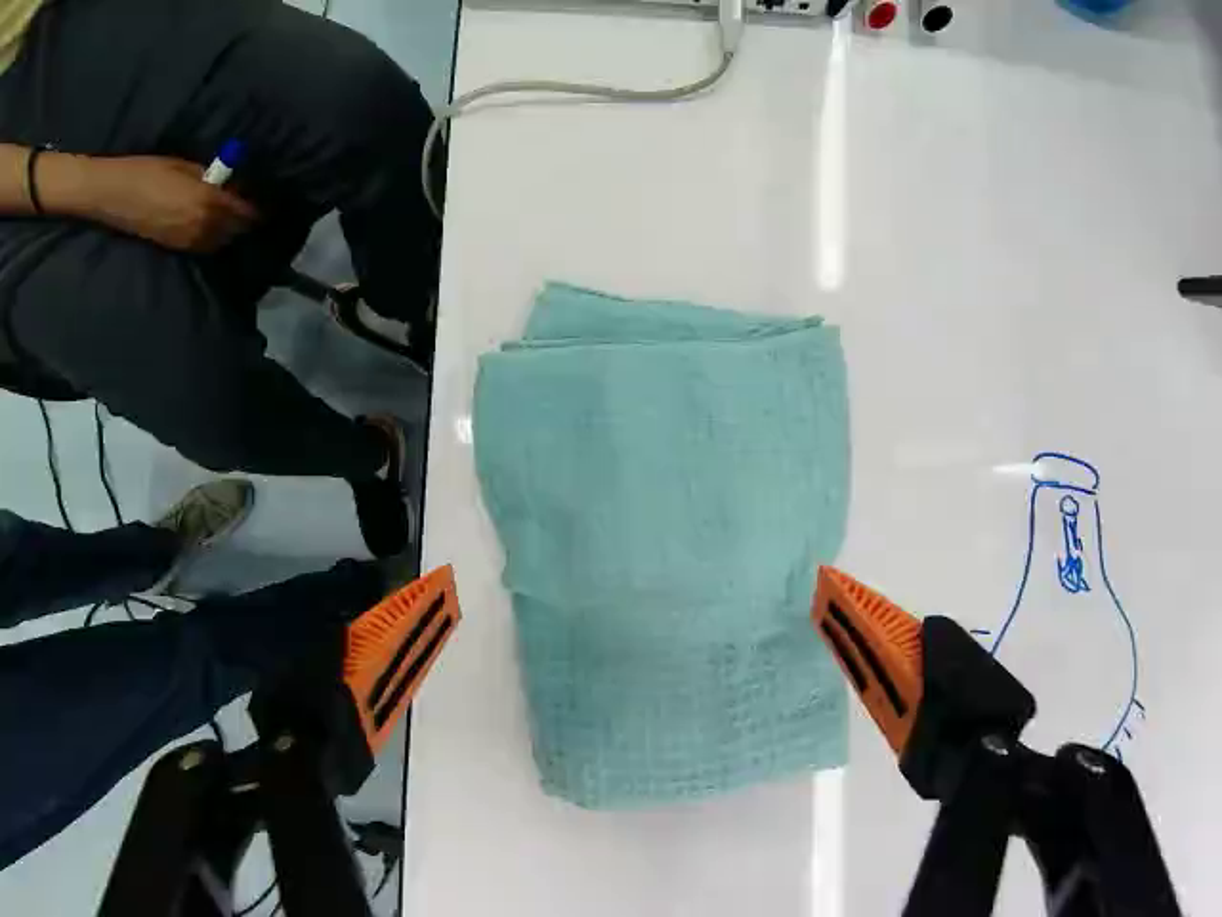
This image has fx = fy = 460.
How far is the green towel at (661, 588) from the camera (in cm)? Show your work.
Physical size ≈ 24.5 cm
Opposite edges: (661, 302), (661, 801)
Apparent size = 801 - 302 = 499 px
Depth = focal length × physical size / apparent size = 460 × 24.5 / 499 = 22.6 cm
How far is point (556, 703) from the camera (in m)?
0.217
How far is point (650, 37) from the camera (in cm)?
26.3
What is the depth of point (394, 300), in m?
0.705
